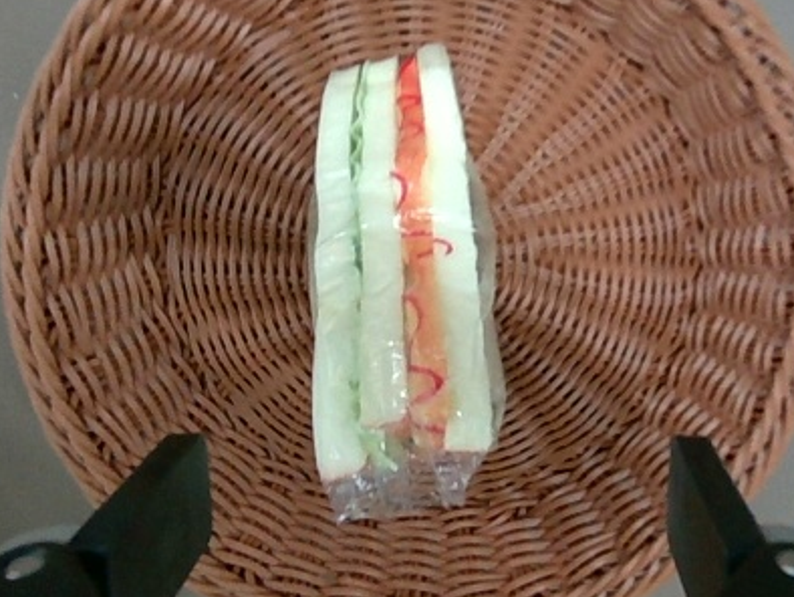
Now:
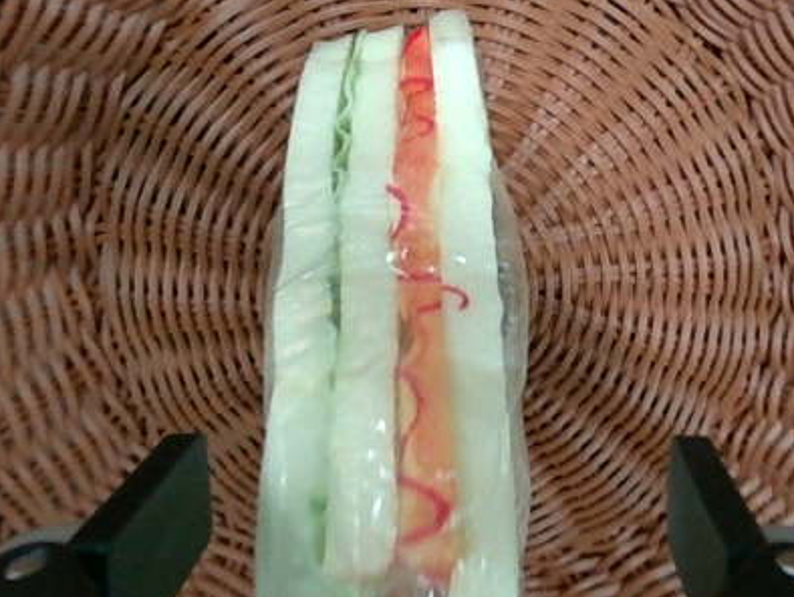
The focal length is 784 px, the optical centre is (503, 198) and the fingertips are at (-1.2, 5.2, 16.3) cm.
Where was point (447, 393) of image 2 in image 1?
[438, 308]
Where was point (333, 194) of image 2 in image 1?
[352, 180]
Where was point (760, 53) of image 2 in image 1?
[669, 66]
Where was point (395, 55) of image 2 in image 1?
[392, 79]
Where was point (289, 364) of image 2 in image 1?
[328, 294]
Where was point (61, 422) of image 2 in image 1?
[142, 374]
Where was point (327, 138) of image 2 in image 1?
[345, 141]
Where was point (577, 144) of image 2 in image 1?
[534, 141]
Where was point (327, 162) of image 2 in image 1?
[346, 158]
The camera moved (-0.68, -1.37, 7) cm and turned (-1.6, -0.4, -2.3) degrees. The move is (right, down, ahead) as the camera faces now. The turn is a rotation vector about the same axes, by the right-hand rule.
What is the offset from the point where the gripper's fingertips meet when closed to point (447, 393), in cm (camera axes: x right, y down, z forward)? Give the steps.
In image 1: (438, 308)
Lens distortion: small
Without the rotation = (438, 308) rotated by (1.6, 0.4, 2.3) degrees = (440, 283)
Shift in y = 283 - 393 = -110 px
Pixels from centre = 283 - 198 = 85 px
Depth = (focal length * move down - pixels from centre * move ahead) / shift = (784 * (-1.37) - 85 * 7) / (-110) = (-1074.08 - 595) / (-110) = -1669.08 / (-110) = 15.2 cm
Right of the camera = (x - centre x) * depth / focal length = (447 - 503) * 15.2 / 784 = -1.1 cm
Down from the camera = (y - centre y) * depth / focal length = (393 - 198) * 15.2 / 784 = 3.8 cm
From the fingertips = (right, down, depth) - fingertips = (-1.1, 3.8, 15.2) - (-1.2, 5.2, 16.3) = (0.1, -1.4, -1.1) cm
Is that point where the fingertips would close? maybe
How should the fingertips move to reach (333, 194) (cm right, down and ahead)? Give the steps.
In image 1: (352, 180)
Lens distortion: small
Without the rotation = (352, 180) rotated by (1.6, 0.4, 2.3) degrees = (359, 152)
Shift in y = 152 - 194 = -42 px
Pixels from centre = 152 - 198 = -46 px
Depth = (focal length * move down - pixels from centre * move ahead) / shift = (784 * (-1.37) - (-46) * 7) / (-42) = (-1074.08 - (-322)) / (-42) = -752.08 / (-42) = 17.9 cm
Right of the camera = (x - centre x) * depth / focal length = (333 - 503) * 17.9 / 784 = -3.9 cm
Down from the camera = (y - centre y) * depth / focal length = (194 - 198) * 17.9 / 784 = -0.1 cm
From the fingertips = (right, down, depth) - fingertips = (-3.9, -0.1, 17.9) - (-1.2, 5.2, 16.3) = (-2.7, -5.3, 1.6) cm
Is that point where the fingertips would close? no
